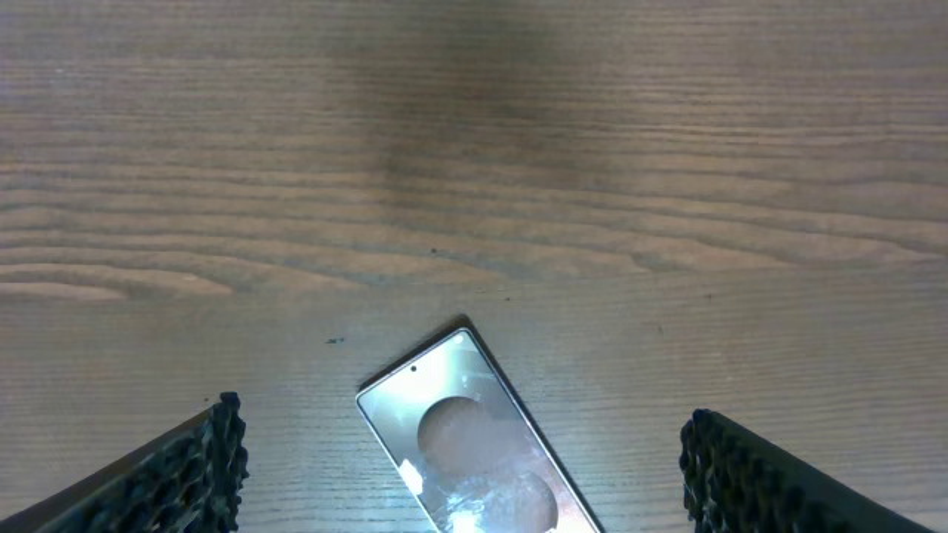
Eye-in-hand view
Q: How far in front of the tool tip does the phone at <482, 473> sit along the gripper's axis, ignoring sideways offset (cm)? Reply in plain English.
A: Along the gripper's pointing direction, the phone at <482, 473> lies ahead of the fingertips by 12.5 centimeters.
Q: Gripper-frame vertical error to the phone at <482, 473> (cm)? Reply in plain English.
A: In the gripper's frame, the vertical correction needed to align with the phone at <482, 473> is 15.5 centimeters down.
